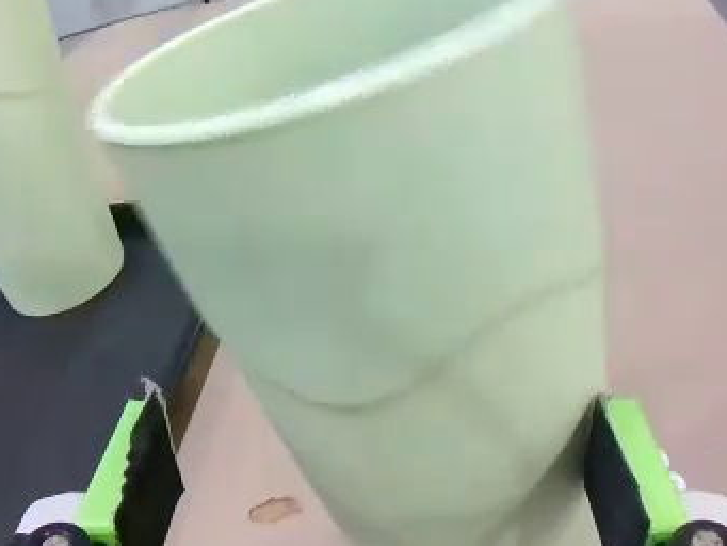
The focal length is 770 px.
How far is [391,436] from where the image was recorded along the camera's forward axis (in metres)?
0.12

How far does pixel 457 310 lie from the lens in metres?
0.11

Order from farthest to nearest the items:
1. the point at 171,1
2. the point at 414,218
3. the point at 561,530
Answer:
the point at 171,1 > the point at 561,530 > the point at 414,218

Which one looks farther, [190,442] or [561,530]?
[190,442]

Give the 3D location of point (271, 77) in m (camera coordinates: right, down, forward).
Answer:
(-0.016, -0.034, 0.131)

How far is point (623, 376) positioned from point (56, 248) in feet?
0.81

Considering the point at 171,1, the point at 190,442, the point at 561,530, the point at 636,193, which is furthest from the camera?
the point at 171,1

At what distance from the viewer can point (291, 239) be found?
0.10m

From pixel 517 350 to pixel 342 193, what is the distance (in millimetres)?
40

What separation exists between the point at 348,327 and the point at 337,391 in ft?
0.05

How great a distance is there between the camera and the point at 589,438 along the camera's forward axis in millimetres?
134

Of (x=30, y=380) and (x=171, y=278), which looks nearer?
(x=30, y=380)

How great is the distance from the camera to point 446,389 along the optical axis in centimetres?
11.5

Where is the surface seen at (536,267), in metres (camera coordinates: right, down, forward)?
(0.025, -0.001, 0.109)

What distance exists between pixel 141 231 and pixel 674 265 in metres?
0.27

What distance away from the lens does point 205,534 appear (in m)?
0.24

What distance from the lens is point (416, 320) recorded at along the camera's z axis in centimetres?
10.6

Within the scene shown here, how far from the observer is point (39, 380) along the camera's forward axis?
0.32 m

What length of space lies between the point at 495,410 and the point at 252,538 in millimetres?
147

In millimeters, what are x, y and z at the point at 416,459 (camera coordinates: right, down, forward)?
(9, 31, 126)

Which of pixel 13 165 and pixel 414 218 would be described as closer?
pixel 414 218

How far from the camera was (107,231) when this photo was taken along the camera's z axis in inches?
14.29
